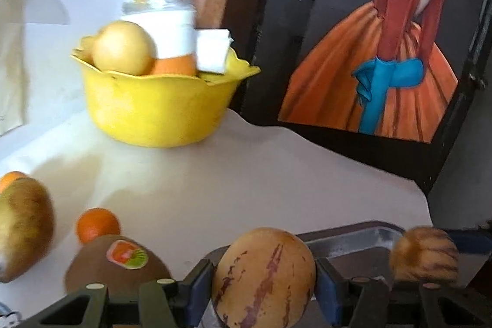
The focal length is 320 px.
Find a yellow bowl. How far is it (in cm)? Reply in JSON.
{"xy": [159, 105], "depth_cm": 28.5}
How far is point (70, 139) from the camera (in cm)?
31.4
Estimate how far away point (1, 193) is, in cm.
16.4
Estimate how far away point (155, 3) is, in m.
0.28
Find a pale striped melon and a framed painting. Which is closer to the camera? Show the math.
Pale striped melon: at (264, 279), depth ≈ 12.5 cm
Framed painting: at (390, 18), depth ≈ 67.3 cm
Compare the depths: 12.5 < 67.3
Closer: pale striped melon
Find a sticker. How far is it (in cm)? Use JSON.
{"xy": [128, 254], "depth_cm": 16.0}
